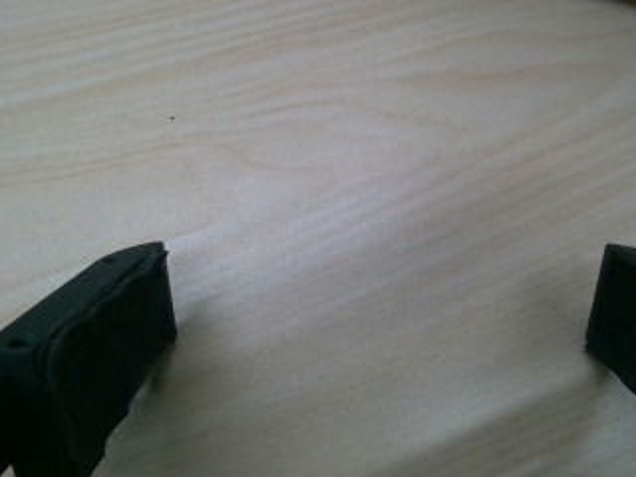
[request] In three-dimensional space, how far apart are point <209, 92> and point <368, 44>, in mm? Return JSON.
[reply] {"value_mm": 52}
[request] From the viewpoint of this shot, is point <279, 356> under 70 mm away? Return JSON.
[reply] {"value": false}
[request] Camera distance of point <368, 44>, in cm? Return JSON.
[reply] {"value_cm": 13.7}
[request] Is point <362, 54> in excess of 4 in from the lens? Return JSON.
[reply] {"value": true}
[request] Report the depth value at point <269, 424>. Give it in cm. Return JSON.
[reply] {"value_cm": 9.1}
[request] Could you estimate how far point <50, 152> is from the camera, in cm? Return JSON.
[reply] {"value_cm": 12.4}
